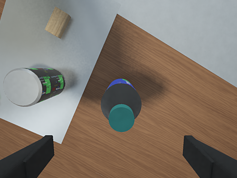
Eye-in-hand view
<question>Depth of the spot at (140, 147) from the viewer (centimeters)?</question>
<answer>37</answer>
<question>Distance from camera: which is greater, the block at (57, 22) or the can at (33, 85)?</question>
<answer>block</answer>
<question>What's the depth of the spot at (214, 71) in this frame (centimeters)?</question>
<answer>106</answer>
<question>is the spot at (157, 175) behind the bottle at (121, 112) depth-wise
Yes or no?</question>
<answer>yes</answer>
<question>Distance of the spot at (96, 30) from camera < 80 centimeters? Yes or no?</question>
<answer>yes</answer>
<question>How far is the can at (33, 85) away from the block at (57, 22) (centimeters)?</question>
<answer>17</answer>
